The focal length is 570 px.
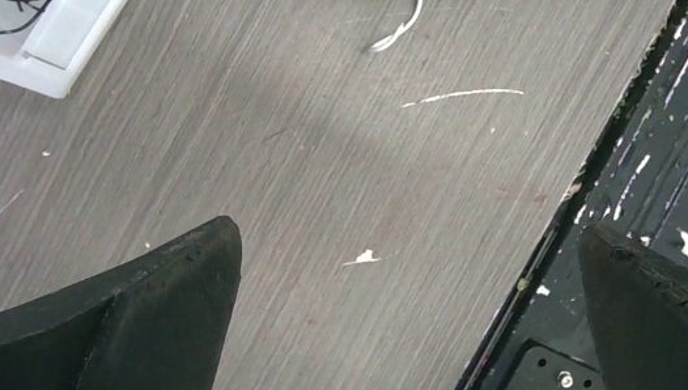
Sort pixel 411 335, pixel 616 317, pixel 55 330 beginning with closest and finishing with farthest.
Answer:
pixel 55 330 < pixel 616 317 < pixel 411 335

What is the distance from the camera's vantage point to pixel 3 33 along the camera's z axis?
0.274 meters

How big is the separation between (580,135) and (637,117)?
0.145 feet

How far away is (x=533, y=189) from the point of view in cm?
36.1

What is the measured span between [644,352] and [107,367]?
0.092m

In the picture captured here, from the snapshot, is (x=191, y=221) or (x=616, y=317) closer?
(x=616, y=317)

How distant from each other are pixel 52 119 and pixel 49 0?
0.064 m

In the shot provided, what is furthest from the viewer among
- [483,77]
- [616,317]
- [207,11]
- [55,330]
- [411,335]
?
[411,335]

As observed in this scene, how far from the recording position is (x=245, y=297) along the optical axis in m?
0.357

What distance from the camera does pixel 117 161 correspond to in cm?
33.4

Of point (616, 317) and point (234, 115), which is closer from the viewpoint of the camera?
point (616, 317)

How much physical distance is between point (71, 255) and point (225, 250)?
236 millimetres

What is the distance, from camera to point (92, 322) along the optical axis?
0.291 ft

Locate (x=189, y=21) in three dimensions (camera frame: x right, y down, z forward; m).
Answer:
(-0.086, -0.097, 0.323)

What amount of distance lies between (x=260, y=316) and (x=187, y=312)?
0.802ft

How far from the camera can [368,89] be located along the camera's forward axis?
0.339 meters

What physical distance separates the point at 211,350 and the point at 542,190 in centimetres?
28.1

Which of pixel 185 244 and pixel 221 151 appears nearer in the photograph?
pixel 185 244

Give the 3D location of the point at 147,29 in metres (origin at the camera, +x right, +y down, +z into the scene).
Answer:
(-0.107, -0.092, 0.322)

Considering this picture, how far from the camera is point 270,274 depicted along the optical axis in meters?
0.355

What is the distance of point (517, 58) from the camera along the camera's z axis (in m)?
0.344

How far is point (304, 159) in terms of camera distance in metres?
0.344

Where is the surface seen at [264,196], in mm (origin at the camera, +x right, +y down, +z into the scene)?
(-46, 1, 346)
